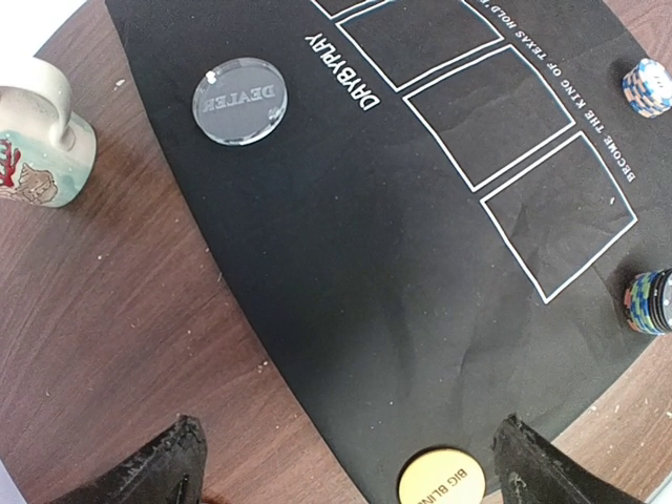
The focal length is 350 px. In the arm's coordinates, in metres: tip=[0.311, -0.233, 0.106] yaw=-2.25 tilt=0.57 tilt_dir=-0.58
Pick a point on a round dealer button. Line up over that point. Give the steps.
Round dealer button: at (242, 95)
Where the gripper would land: (362, 380)
Offset right in the picture ≈ -0.071 m
Offset up in the picture ≈ 0.168 m
Picture right, in the arm's axes = (cos(yaw), sin(yaw)) = (cos(-2.25), sin(-2.25)) = (-0.628, -0.778)
Picture up, in the arm's axes = (-sin(yaw), cos(yaw)) = (0.778, -0.628)
Move = offset right × picture right + offset up × picture up = -0.071 × (-0.628, -0.778) + 0.168 × (0.778, -0.628) = (0.175, -0.050) m
New position = tip + move = (0.311, -0.233) + (0.175, -0.050) = (0.486, -0.283) m
Length of the move = √(0.175² + (-0.050)²) = 0.182 m
Lined up to begin with (within 0.02 m)? 0.182 ≥ 0.02, so no
